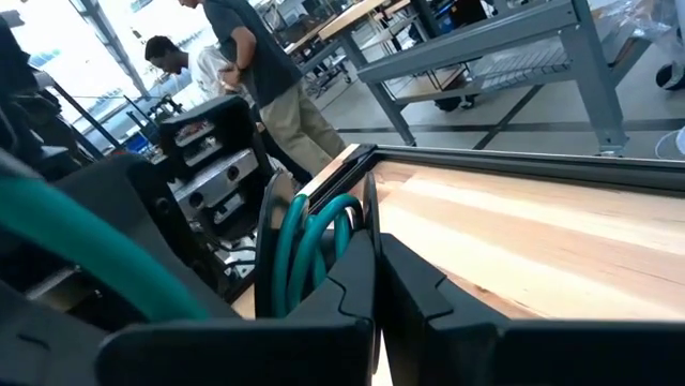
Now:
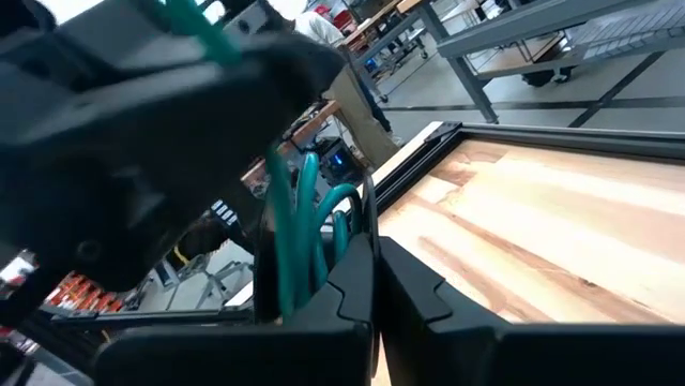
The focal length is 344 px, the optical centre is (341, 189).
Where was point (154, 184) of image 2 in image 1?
moved
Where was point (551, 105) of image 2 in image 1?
[460, 128]
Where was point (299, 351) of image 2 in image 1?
on the gripper
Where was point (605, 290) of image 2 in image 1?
[494, 294]
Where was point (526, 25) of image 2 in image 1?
[434, 56]
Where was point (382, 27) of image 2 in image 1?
[307, 52]
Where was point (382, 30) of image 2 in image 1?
[307, 55]
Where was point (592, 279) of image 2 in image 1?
[484, 285]
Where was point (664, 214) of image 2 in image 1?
[537, 224]
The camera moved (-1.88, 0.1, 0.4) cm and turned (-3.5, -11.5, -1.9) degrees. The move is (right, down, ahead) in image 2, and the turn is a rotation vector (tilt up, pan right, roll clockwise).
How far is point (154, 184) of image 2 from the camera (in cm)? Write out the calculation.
In image 1: it moved, so can't triangulate
Depth ~ 7.5 cm
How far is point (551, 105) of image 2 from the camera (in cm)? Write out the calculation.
In image 1: (460, 128)
Lens distortion: small
With the camera's turn undone = (460, 128) rotated by (3.5, 11.5, 1.9) degrees = (549, 104)
Shift in x = 549 - 551 = -2 px, too small to triangulate
Depth ~ 198.2 cm
